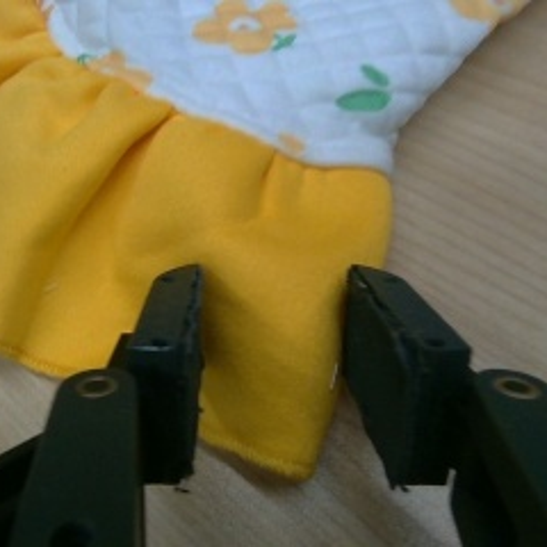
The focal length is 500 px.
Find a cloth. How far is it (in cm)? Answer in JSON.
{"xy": [60, 188], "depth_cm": 10.7}
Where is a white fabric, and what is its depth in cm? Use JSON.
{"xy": [322, 94], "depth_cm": 12.6}
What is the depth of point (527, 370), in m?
0.112
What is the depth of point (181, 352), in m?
0.071
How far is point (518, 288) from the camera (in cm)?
12.1
